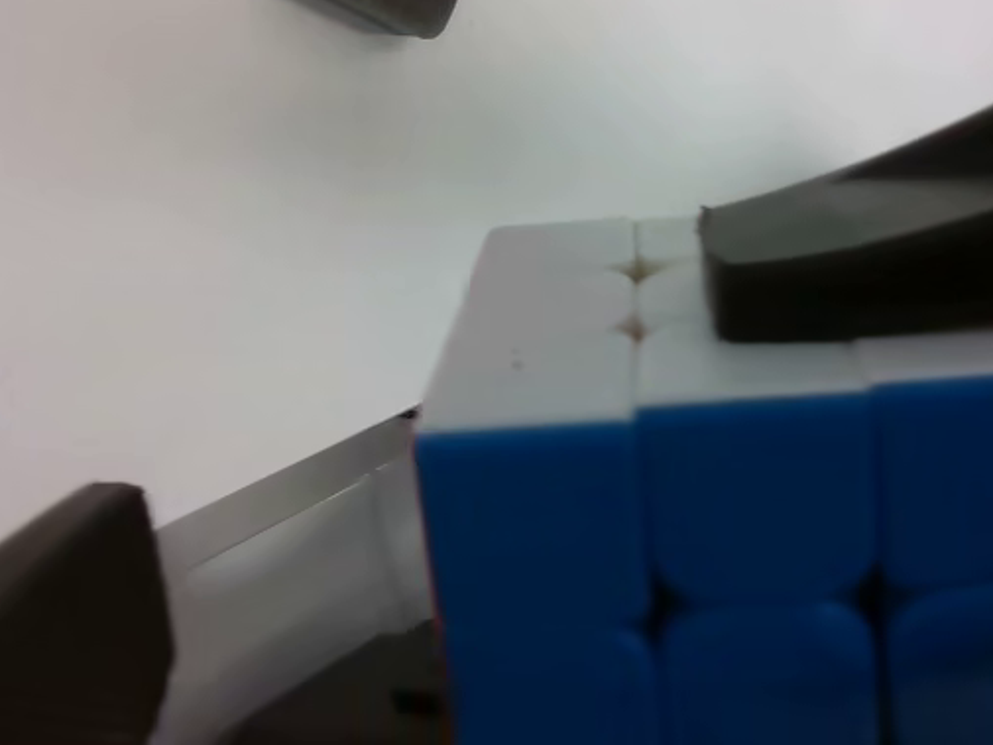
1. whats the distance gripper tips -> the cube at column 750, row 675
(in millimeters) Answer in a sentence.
The Euclidean distance from the gripper fingertips to the cube at column 750, row 675 is 17 mm.
